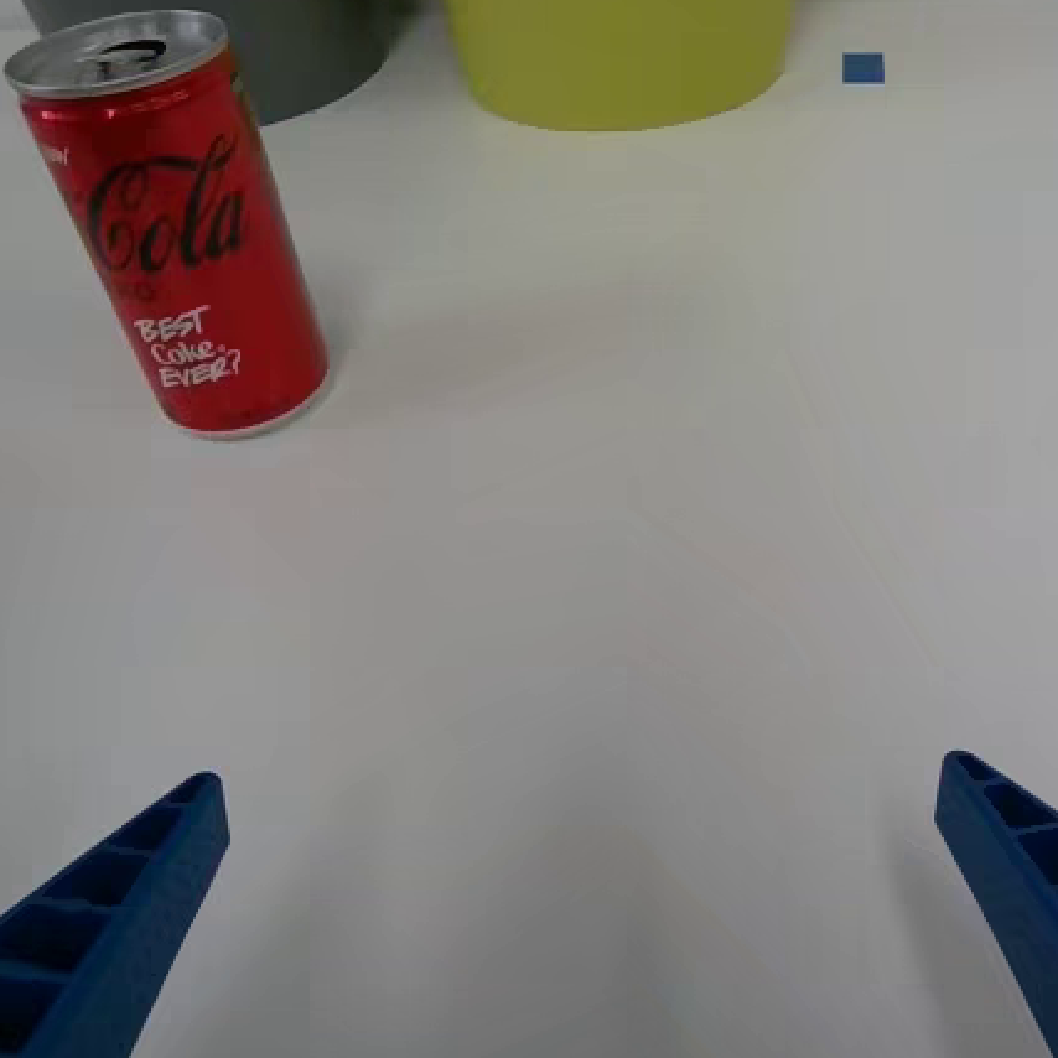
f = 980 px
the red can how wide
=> 4.8 centimetres
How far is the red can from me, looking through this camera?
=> 22.2 centimetres
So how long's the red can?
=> 10.9 centimetres
